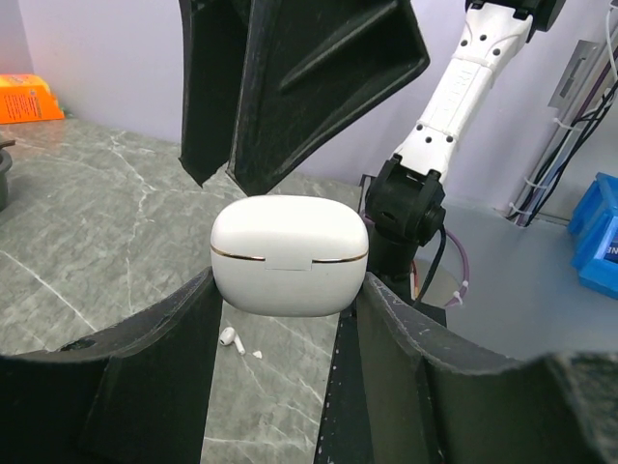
Would the case make it through a 2.1cm-wide passage?
A. No
B. Yes
Answer: A
Depth to the case, please.
A. 11.9cm
B. 23.4cm
Answer: A
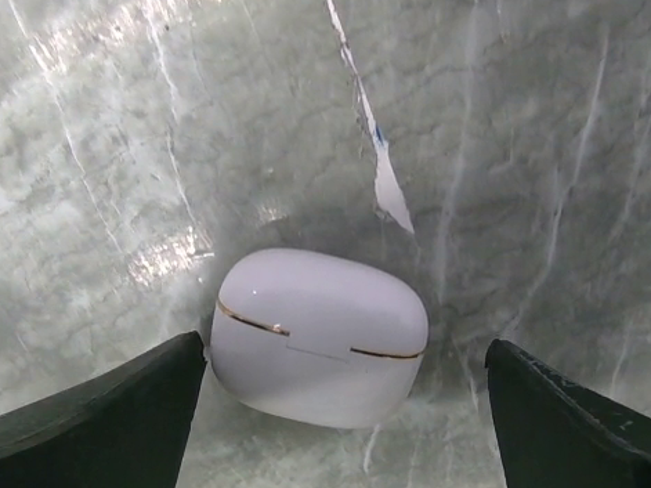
Would the charging case make it through a 11cm-wide passage?
A. No
B. Yes
Answer: B
Depth to the charging case, please.
A. 18.0cm
B. 12.8cm
Answer: B
